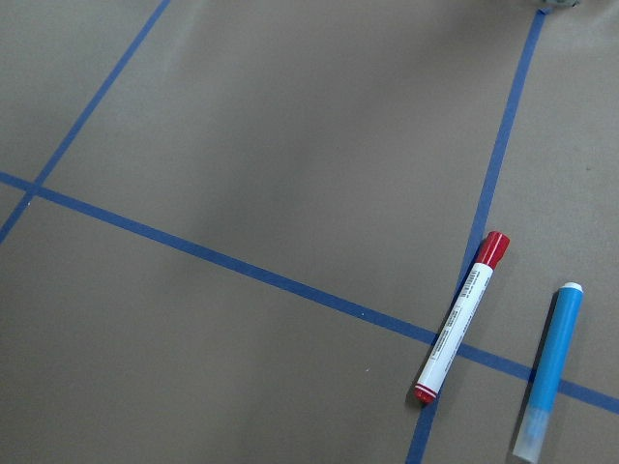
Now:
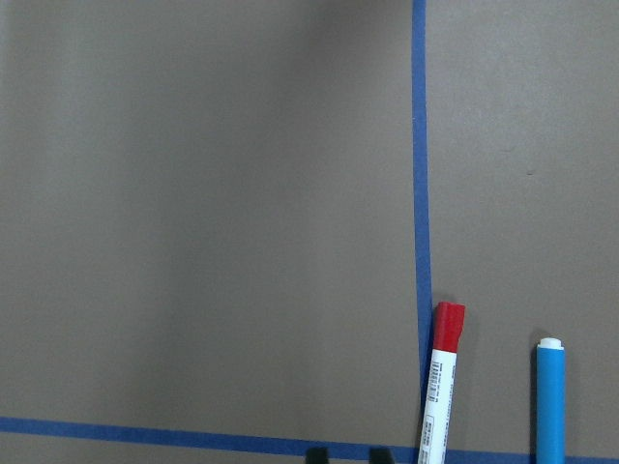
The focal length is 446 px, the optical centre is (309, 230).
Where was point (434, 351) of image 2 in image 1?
[476, 264]
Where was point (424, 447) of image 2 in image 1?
[446, 327]
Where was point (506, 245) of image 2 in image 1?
[554, 211]
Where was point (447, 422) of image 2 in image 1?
[471, 316]
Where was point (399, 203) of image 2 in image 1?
[478, 160]
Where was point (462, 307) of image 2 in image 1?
[507, 240]
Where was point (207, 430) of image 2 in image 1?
[275, 271]
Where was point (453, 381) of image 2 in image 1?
[484, 288]
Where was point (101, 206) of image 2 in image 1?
[250, 100]
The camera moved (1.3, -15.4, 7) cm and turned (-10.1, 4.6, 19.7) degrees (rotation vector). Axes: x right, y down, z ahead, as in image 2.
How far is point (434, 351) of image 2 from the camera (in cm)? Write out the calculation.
Same point in image 1: (476, 264)
Lens distortion: small
With the camera's turn undone = (476, 264) rotated by (10.1, -4.6, -19.7) degrees = (427, 135)
Parallax in y = 135 - 351 = -216 px
Pixels from centre = 135 - 230 = -95 px
Depth = (focal length · move down - pixels from centre · move ahead) / parallax = (446 · (-15.4) - (-95) · 7) / (-216) = (-6868.4 - (-665)) / (-216) = -6203.4 / (-216) = 28.7 cm
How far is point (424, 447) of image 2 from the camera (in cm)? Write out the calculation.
Same point in image 1: (446, 327)
Lens distortion: small
With the camera's turn undone = (446, 327) rotated by (10.1, -4.6, -19.7) degrees = (417, 203)
Parallax in y = 203 - 447 = -244 px
Pixels from centre = 203 - 230 = -27 px
Depth = (focal length · move down - pixels from centre · move ahead) / parallax = (446 · (-15.4) - (-27) · 7) / (-244) = (-6868.4 - (-189)) / (-244) = -6679.4 / (-244) = 27.4 cm
